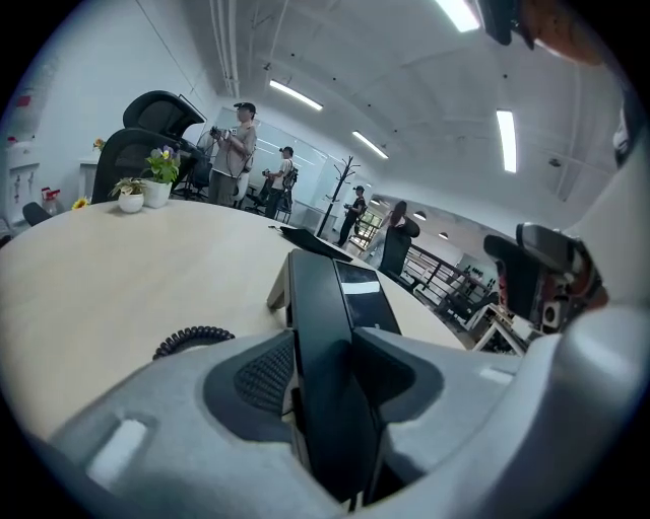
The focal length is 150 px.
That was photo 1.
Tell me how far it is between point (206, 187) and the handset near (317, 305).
454 centimetres
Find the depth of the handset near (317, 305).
11 centimetres
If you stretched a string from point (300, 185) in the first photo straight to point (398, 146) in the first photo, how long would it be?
332 centimetres
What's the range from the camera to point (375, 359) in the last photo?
7 centimetres
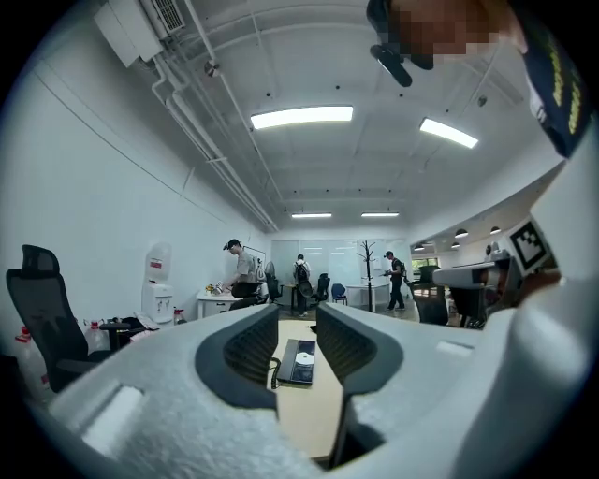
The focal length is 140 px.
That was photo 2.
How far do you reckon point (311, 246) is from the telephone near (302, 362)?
489 centimetres
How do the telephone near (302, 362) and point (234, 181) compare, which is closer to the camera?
the telephone near (302, 362)
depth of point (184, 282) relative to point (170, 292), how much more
48 centimetres
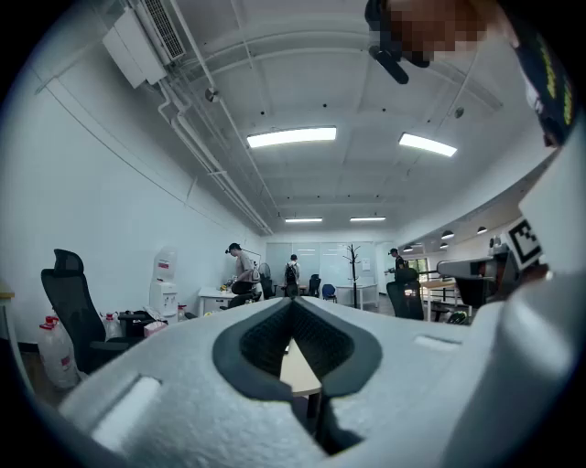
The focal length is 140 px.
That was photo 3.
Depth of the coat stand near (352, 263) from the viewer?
265 centimetres
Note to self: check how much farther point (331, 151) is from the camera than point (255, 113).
92 centimetres
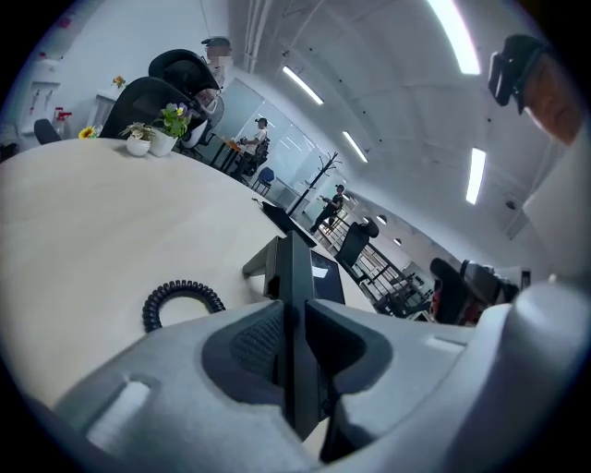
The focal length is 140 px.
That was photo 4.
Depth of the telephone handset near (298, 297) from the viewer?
11 centimetres
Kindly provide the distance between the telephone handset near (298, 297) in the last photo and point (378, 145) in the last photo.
542 centimetres
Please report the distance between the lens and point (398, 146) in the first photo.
391 centimetres
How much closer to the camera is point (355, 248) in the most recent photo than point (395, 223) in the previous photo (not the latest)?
371 centimetres
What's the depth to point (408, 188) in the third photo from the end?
399 centimetres
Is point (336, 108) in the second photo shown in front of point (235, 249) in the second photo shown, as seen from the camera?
yes
